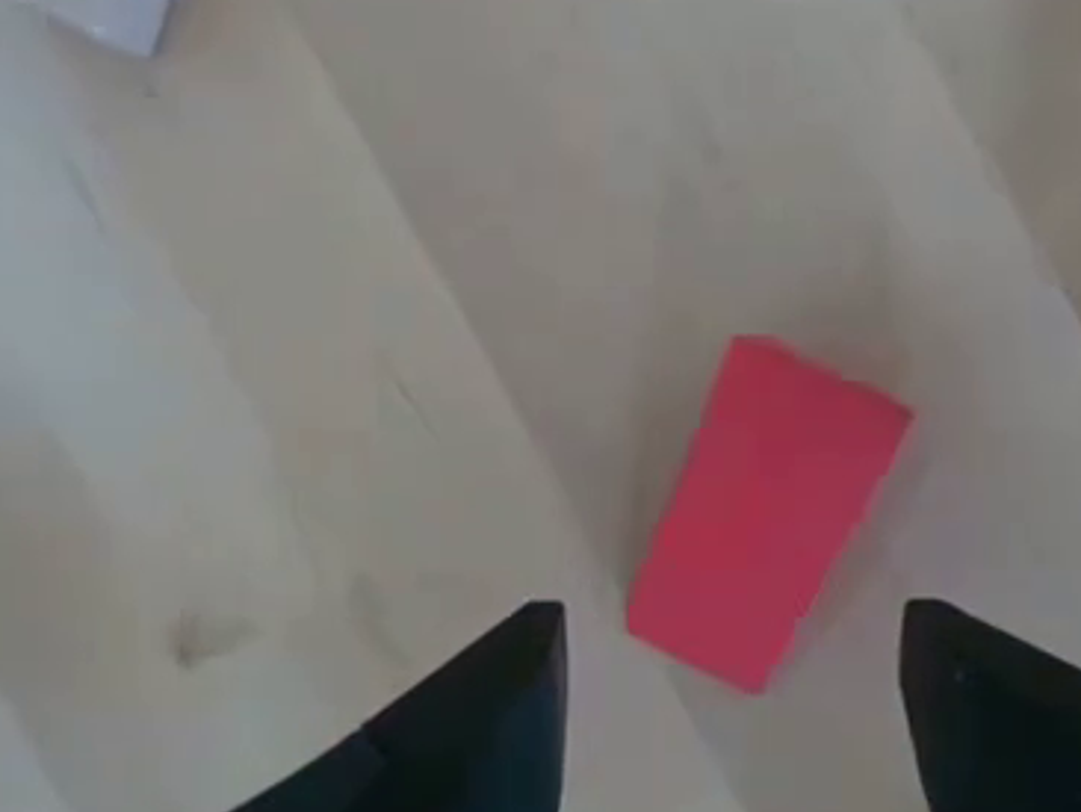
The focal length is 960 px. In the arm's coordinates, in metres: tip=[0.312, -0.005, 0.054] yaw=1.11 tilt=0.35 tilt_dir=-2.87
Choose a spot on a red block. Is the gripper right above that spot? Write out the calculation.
Red block: at (769, 509)
Going straight down, the gripper lands at: (792, 557)
Offset right in the picture ~ -0.004 m
Offset up in the picture ~ 0.008 m
Picture right, in the arm's axes = (cos(yaw), sin(yaw)) = (cos(1.11), sin(1.11)) = (0.445, 0.896)
Picture up, in the arm's axes = (-sin(yaw), cos(yaw)) = (-0.896, 0.445)
Move = offset right * picture right + offset up * picture up = -0.004 * (0.445, 0.896) + 0.008 * (-0.896, 0.445) = (-0.009, 0.000) m
New position = tip + move = (0.312, -0.005) + (-0.009, 0.000) = (0.303, -0.005) m
Length of the move = sqrt((-0.009)**2 + 0.000**2) = 0.009 m
Lined up (within 0.02 m)? 0.009 < 0.02, so yes
